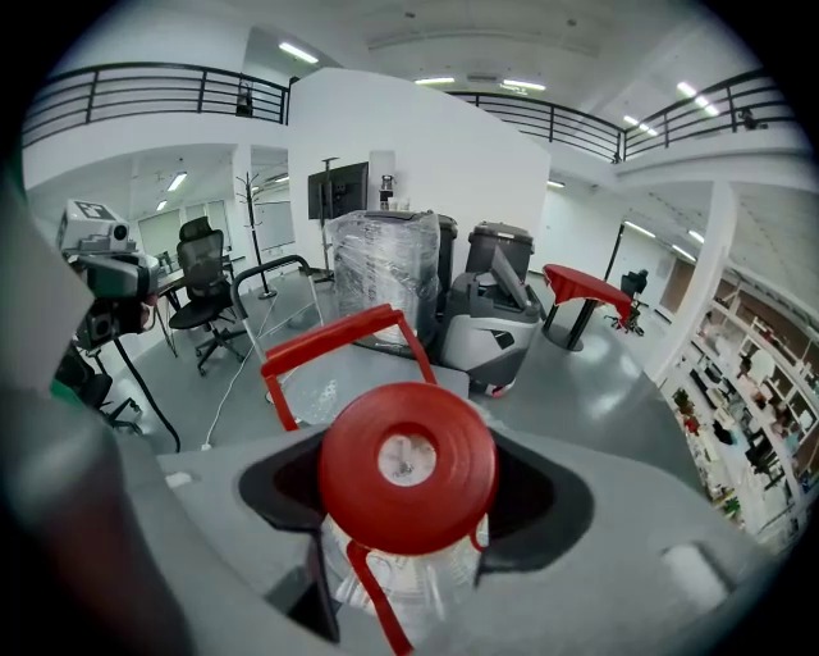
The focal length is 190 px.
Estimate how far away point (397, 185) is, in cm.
218.4
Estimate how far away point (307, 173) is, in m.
2.447
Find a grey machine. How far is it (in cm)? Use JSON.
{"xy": [493, 313], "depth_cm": 97.3}
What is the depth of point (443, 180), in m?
1.985
